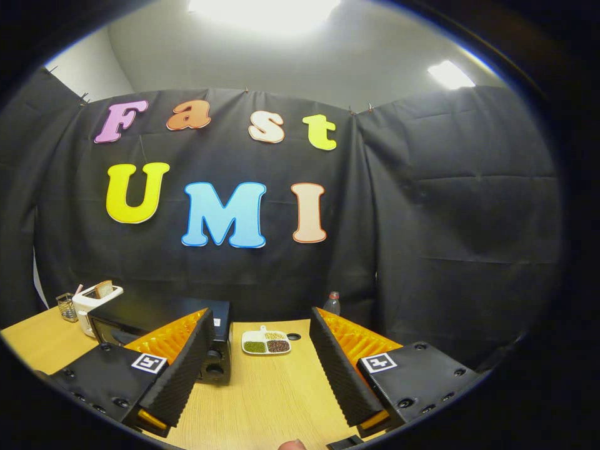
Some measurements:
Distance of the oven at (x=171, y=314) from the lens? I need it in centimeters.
36.8 centimeters
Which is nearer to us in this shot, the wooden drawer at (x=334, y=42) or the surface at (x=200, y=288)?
I don't see any wooden drawer in this image.
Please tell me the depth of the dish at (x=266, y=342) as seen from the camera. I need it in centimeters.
54.8 centimeters
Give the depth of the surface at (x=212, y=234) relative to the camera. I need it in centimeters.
78.8 centimeters
